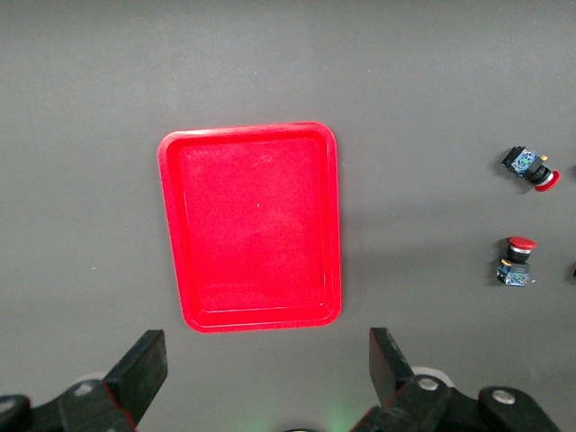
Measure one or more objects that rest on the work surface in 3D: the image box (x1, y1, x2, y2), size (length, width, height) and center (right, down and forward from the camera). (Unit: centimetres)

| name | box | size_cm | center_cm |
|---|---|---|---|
| small black toy figure | [501, 147, 561, 192] | [8.0, 4.0, 3.1] | [37.5, -7.4, 53.5] |
| red plastic tray | [158, 122, 341, 332] | [33.3, 26.5, 2.7] | [-5.3, 2.9, 56.1] |
| small black toy figure | [496, 237, 537, 287] | [7.9, 4.2, 2.8] | [37.8, 7.4, 57.2] |

